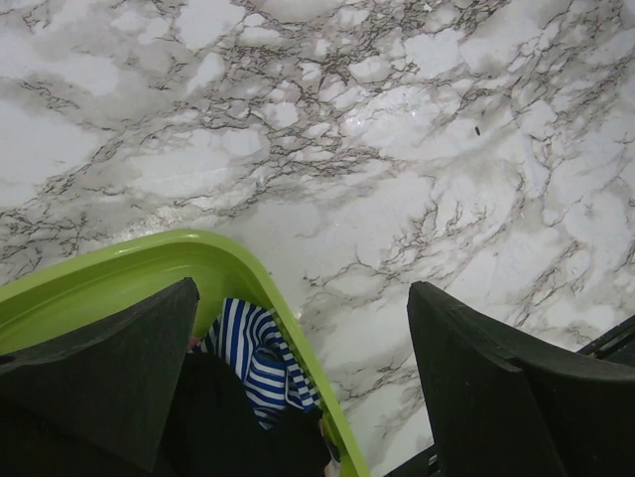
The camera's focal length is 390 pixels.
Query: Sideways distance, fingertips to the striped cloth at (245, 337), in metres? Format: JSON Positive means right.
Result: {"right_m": -0.051}
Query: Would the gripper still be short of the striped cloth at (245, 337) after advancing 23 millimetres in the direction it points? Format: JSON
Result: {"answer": true}
